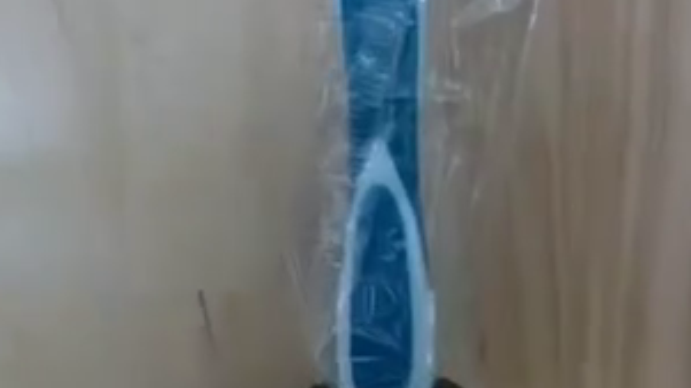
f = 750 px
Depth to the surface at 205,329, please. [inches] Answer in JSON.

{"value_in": 4.5}

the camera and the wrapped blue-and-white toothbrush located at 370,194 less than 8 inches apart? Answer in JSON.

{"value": true}

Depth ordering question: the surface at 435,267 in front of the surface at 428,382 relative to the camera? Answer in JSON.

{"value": false}

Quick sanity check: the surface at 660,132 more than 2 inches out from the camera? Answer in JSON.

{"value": true}

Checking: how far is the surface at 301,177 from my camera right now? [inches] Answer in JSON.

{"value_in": 4.6}

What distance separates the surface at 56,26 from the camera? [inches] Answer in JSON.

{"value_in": 4.3}

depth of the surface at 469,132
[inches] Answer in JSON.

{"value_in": 4.8}

